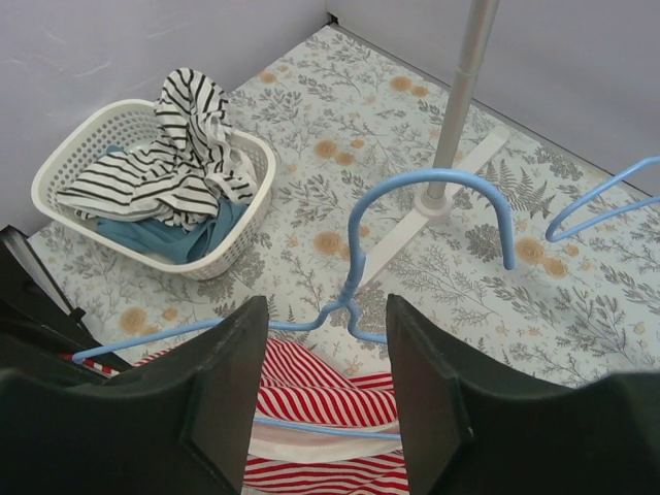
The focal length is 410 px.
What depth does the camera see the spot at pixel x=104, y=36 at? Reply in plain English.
0.609 m from the camera.
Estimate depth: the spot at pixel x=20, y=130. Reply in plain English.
Maybe 0.604 m.
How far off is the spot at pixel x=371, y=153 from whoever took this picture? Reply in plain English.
0.681 m or so.
